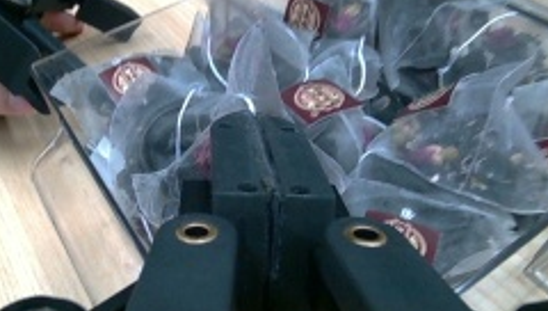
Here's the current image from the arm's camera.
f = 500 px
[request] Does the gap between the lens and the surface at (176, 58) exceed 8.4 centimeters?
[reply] Yep.
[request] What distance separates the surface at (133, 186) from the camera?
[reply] 15 centimeters.
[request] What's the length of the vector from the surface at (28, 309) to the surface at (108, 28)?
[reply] 30 centimeters.
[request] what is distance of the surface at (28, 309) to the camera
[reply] 6 centimeters.
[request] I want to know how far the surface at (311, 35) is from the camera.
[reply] 19 centimeters.
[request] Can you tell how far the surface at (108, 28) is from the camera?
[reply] 32 centimeters.
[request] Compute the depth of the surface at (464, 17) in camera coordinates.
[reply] 18 centimeters.
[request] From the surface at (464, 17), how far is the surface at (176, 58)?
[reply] 10 centimeters.
